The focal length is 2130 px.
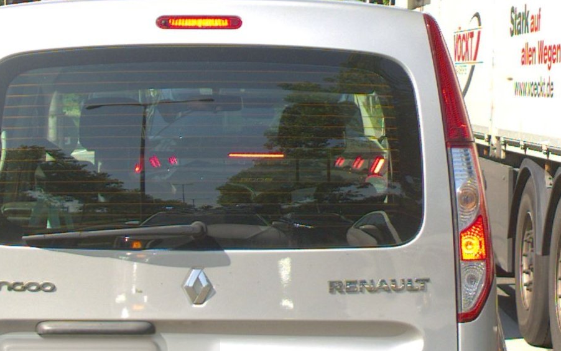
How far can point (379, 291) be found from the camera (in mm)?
5729

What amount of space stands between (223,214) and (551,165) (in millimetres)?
7098

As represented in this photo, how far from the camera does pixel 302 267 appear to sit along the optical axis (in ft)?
18.7

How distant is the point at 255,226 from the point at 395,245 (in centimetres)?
39

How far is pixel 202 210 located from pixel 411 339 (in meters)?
0.83

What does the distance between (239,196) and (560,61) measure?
21.4 feet

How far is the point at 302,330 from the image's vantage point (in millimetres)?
5710

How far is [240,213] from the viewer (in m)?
5.71

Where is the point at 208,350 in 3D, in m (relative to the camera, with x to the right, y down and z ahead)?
(-0.19, 0.47, 5.71)

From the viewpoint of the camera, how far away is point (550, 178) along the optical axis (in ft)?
42.9

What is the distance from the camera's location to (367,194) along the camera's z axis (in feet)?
20.8

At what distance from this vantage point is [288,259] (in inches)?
227

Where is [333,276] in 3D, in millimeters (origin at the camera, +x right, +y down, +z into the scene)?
(142, 268, 5730)

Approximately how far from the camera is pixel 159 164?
25.4ft

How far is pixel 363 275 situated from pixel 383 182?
290 mm

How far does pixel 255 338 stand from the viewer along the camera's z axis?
5.72 meters

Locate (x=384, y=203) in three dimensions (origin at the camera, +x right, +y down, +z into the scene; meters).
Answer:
(0.31, 0.08, 6.35)

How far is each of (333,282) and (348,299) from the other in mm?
60
